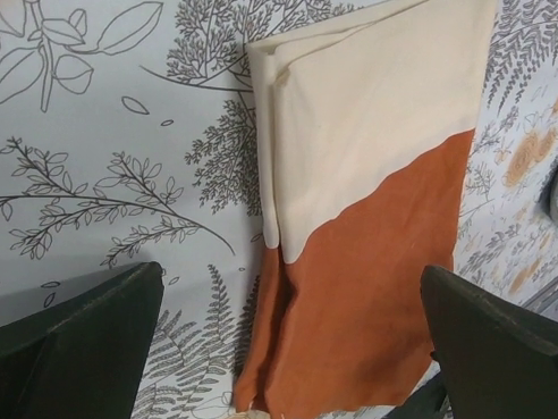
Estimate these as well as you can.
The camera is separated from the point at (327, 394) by 0.276 metres.
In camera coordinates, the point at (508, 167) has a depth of 0.326 metres.
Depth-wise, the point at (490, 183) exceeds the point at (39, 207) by 0.196 metres.
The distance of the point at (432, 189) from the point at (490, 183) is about 0.096 metres.
